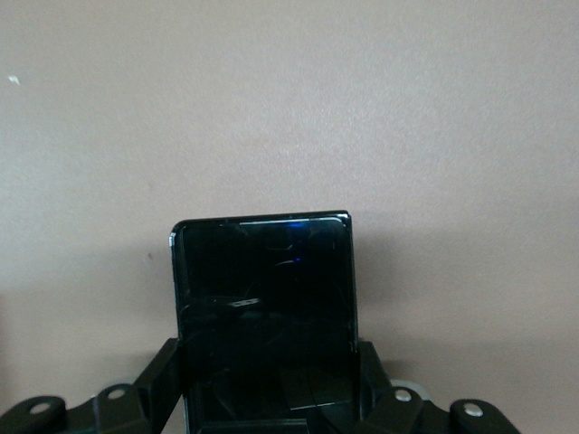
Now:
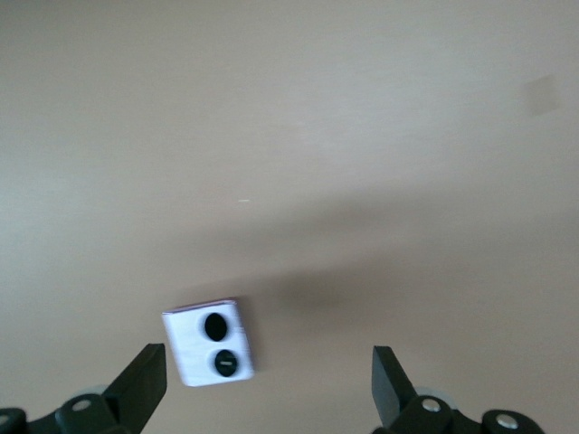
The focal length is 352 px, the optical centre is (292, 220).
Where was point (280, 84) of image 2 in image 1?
out of view
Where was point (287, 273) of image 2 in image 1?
[80, 253]
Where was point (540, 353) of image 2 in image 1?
out of view
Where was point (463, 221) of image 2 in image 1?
[464, 184]
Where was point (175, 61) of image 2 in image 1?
out of view
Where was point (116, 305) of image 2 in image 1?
out of view
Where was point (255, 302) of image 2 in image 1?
[5, 310]
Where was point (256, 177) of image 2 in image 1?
[39, 33]
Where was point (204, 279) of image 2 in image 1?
out of view
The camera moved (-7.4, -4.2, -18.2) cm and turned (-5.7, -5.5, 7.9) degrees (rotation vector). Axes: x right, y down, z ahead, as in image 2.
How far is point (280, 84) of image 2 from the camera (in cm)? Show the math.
Same point in image 1: out of view, so can't triangulate
Depth by eye ≈ 32.1 cm
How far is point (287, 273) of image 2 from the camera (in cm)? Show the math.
Same point in image 1: (80, 253)
Lens distortion: small
Without the rotation = (80, 253) rotated by (5.7, 5.5, -7.9) degrees = (129, 242)
Disparity in x = 129 - 287 = -158 px
Pixels from centre = 129 - 292 = -163 px
Depth = (focal length × move right - pixels from centre × move ahead) / disparity = (352 × (-7.4) - (-163) × (-18.2)) / (-158) = (-2604.8 - 2966.6) / (-158) = -5571.4 / (-158) = 35.3 cm
